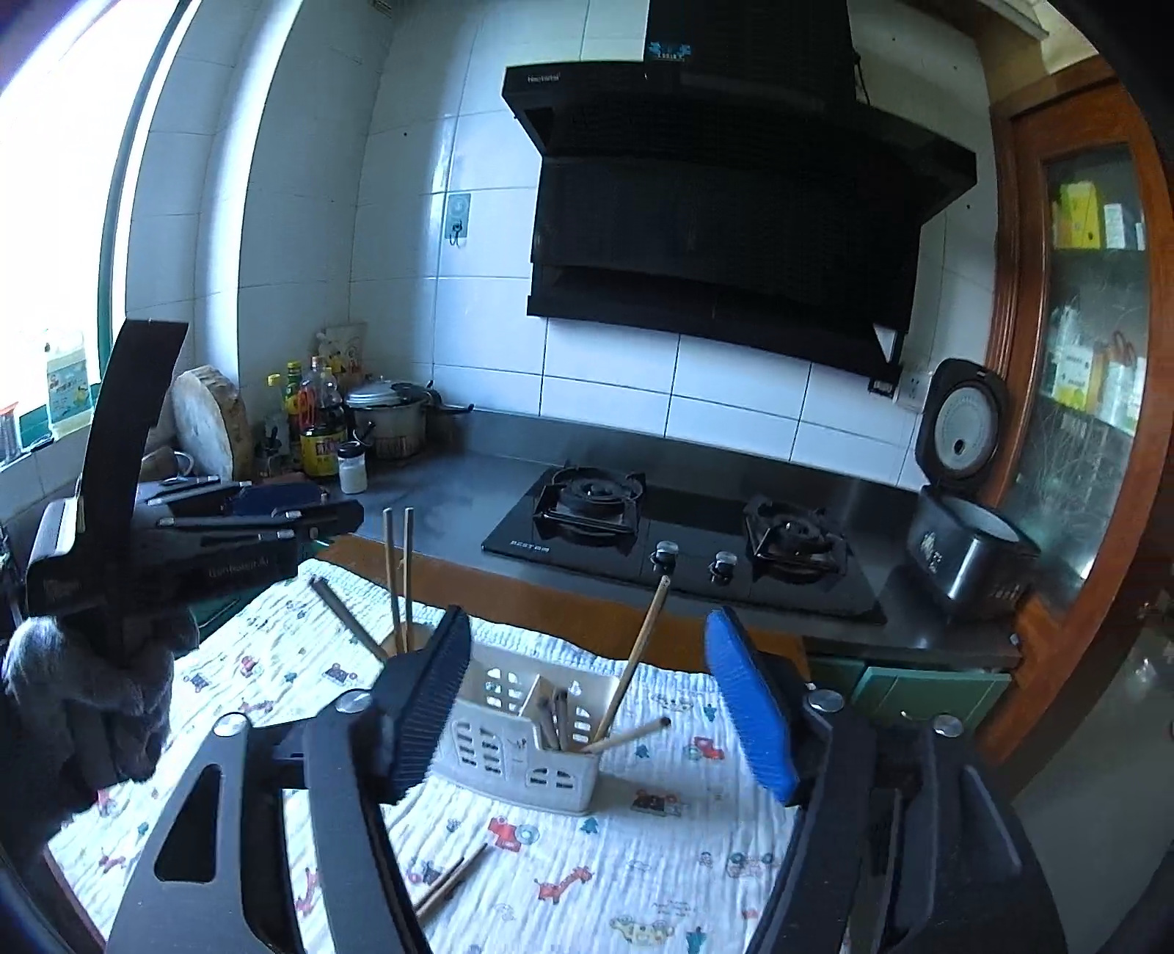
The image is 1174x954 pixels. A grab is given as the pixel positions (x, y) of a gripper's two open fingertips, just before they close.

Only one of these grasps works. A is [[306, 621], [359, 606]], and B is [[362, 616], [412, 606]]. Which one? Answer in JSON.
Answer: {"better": "A", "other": "misses"}

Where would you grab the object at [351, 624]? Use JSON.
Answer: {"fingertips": [[313, 634], [360, 600]]}

